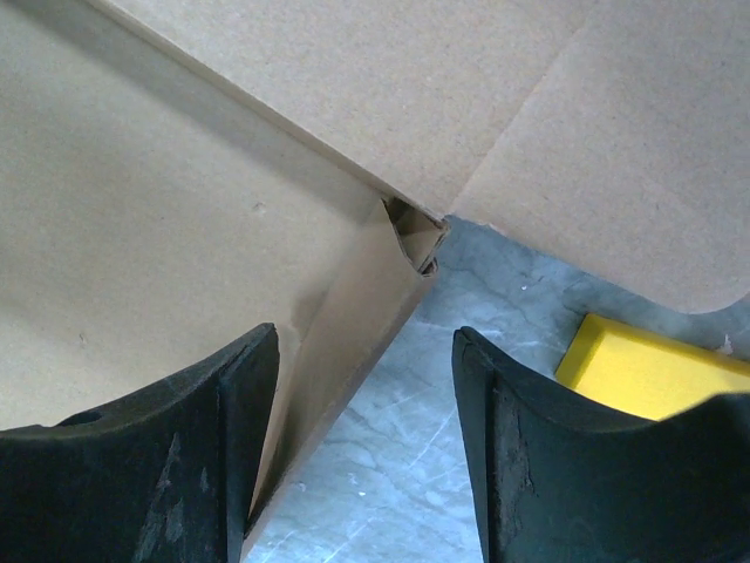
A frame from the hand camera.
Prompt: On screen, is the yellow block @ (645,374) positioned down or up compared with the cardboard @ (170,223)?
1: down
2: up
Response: 1

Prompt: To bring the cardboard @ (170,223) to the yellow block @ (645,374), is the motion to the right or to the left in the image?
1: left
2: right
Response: 2

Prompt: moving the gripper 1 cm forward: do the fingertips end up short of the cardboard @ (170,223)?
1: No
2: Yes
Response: 2

